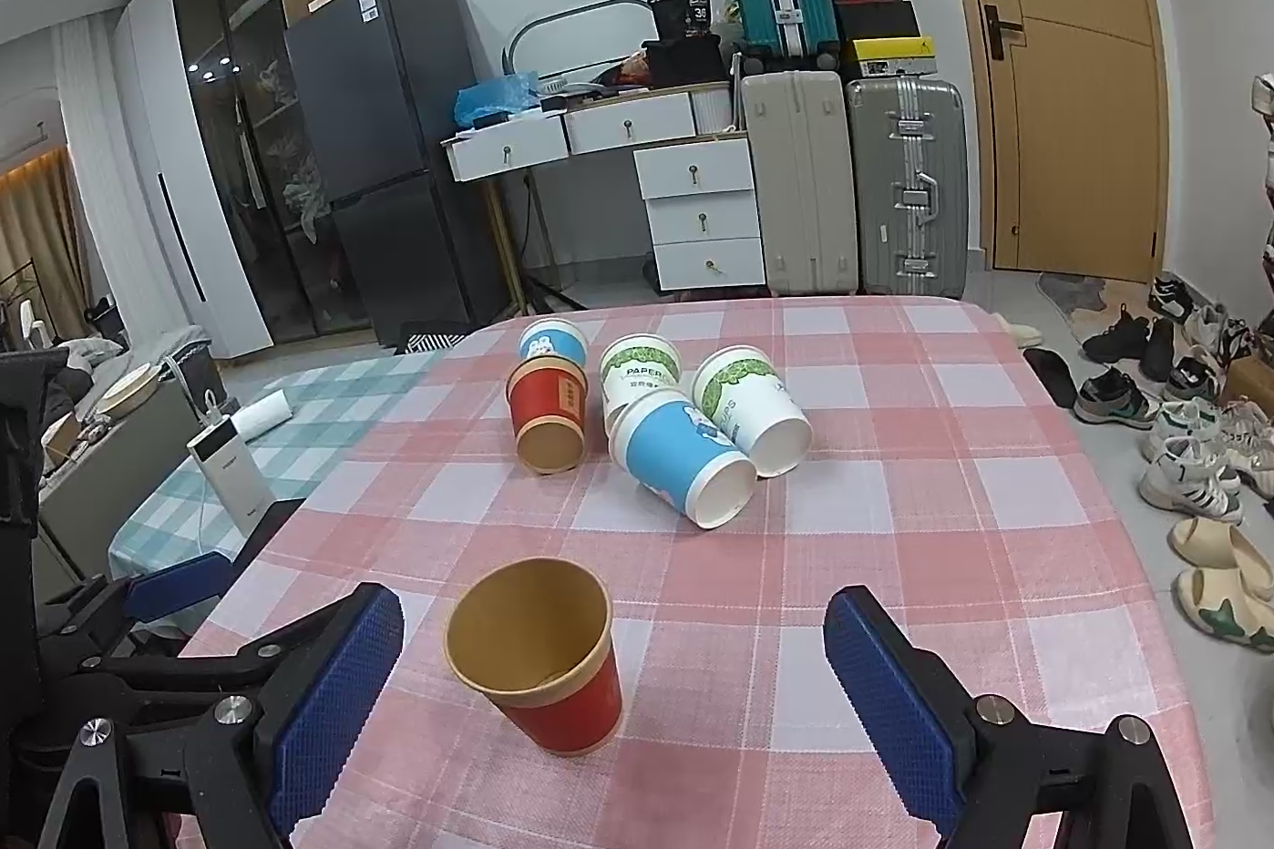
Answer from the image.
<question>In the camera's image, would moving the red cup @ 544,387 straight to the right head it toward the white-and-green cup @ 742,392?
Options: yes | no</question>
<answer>yes</answer>
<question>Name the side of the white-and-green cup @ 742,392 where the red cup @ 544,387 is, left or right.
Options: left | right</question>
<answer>left</answer>
